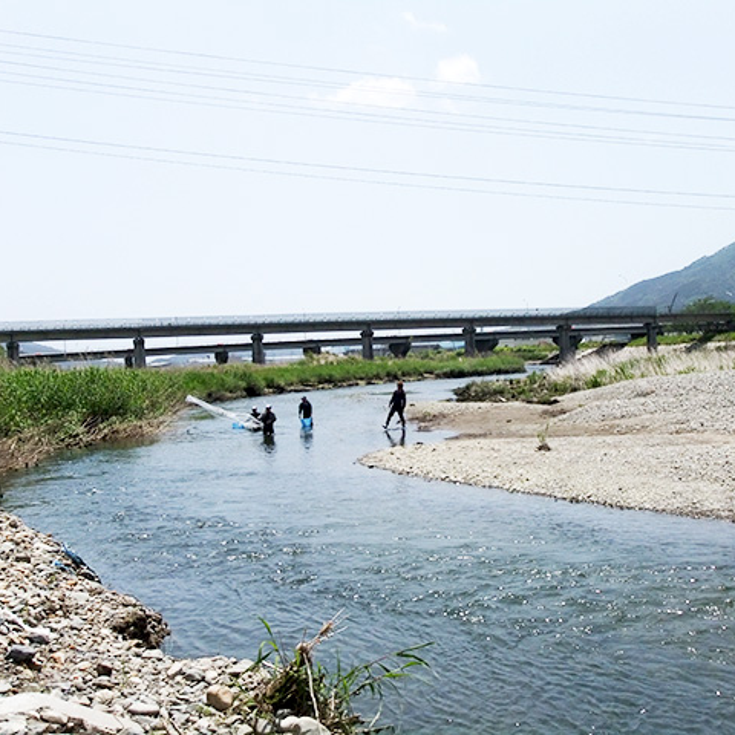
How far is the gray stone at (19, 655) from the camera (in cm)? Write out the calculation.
Opposite edges: (6, 655), (35, 655)
Actual span ≈ 27.5 cm
Span in the image = 35 - 6 = 29 px
Focal length ≈ 810 px
Distance = focal length * actual span / span in the image = 810 * 27.5 / 29 = 768.1 cm
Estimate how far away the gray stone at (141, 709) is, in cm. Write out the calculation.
Opposite edges: (126, 707), (160, 710)
Actual span ≈ 28.3 cm
Span in the image = sqrt((160 - 126)^2 + (710 - 707)^2) = 34 px
Distance = focal length * actual span / span in the image = 810 * 28.3 / 34 = 674.2 cm
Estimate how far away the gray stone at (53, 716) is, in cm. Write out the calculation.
Opposite edges: (39, 712), (68, 722)
Actual span ≈ 22.2 cm
Span in the image = sqrt((68 - 39)^2 + (722 - 712)^2) = 31 px
Distance = focal length * actual span / span in the image = 810 * 22.2 / 31 = 580.1 cm
